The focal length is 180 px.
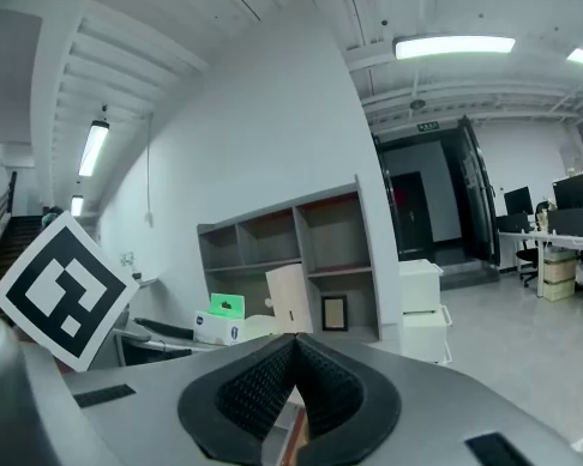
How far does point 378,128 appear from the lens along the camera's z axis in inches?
102.62

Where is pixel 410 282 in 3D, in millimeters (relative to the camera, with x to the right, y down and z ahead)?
(741, 301, 972)

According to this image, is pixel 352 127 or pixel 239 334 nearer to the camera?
pixel 239 334

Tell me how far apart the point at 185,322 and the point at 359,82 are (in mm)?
3108

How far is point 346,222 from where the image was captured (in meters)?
0.737

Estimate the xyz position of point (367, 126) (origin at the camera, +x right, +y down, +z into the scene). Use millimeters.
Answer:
(325, -468, 692)

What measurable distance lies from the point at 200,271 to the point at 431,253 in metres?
4.085

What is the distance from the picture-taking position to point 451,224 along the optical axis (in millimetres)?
2854

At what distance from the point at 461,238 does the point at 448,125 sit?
6.999ft

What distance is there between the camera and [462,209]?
104.92 inches

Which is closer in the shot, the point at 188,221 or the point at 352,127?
the point at 352,127

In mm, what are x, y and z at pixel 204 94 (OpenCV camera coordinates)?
(-683, -1091, 1162)

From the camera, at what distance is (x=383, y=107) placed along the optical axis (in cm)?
200.8

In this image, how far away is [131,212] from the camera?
1.782 metres

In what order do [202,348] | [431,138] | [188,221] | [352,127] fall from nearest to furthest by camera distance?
1. [202,348]
2. [352,127]
3. [188,221]
4. [431,138]

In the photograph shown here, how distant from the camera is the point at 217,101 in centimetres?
108.3

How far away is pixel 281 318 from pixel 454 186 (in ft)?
13.093

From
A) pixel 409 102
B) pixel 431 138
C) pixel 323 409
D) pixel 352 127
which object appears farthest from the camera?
pixel 431 138

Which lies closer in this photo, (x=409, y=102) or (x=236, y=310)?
(x=236, y=310)

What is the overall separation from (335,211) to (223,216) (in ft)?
2.166

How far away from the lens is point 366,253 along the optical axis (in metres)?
0.700

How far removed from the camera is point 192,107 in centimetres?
122.8

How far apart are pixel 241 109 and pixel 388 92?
6.520 ft
